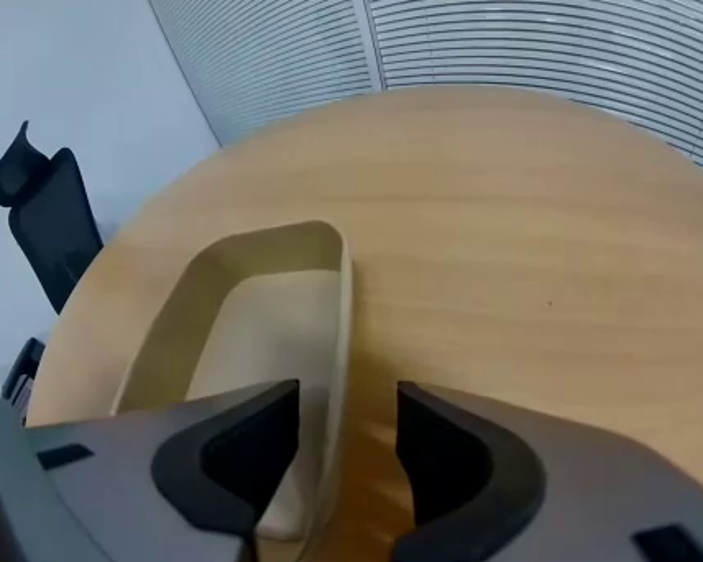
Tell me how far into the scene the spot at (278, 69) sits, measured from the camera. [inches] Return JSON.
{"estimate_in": 29.0}
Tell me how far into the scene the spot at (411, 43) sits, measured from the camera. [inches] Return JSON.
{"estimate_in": 19.5}
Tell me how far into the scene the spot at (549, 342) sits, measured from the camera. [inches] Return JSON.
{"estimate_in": 4.7}
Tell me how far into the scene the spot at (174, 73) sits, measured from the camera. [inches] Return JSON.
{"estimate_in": 35.4}
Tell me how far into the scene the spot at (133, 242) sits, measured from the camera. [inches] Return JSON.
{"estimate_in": 14.8}
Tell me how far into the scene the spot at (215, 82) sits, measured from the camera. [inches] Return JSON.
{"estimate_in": 35.6}
